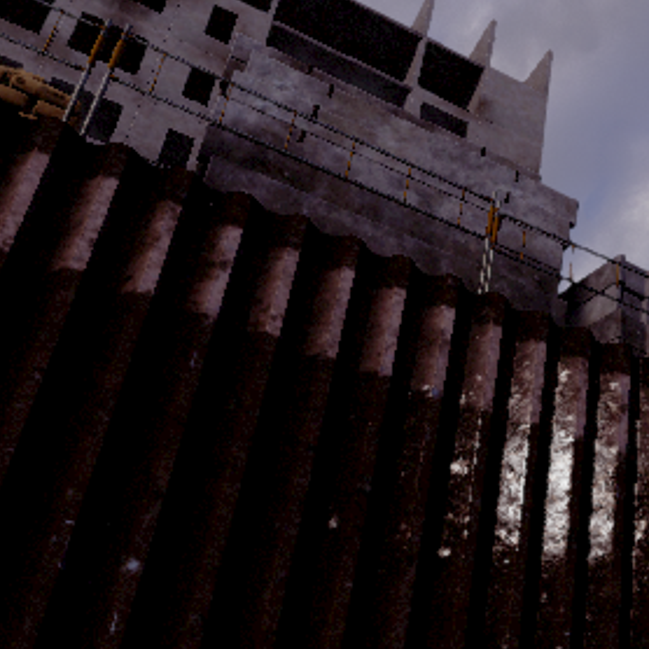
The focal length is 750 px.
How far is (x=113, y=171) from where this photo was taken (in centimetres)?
651

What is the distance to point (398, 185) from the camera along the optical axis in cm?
828

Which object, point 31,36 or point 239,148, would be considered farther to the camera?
point 31,36

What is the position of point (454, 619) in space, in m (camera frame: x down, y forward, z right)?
(2.37, 5.63, 1.04)

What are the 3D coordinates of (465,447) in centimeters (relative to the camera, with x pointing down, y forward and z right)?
(110, 642, 127)

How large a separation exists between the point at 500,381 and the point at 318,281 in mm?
1902

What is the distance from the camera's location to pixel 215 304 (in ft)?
20.5

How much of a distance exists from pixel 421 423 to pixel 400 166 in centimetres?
325

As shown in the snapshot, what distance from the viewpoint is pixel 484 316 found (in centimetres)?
709

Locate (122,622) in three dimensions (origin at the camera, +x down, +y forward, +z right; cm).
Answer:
(201, 501, -133)

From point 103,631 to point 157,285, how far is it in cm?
261

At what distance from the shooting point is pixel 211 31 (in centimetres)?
4264

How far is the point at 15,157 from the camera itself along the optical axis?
6463mm

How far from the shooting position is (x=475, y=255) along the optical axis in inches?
324

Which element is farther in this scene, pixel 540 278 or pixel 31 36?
pixel 31 36

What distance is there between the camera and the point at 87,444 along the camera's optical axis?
5484 mm

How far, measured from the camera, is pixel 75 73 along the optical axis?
119 feet

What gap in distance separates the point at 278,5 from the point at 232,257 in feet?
138

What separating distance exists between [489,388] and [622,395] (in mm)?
1535

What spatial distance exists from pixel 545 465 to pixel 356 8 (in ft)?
136
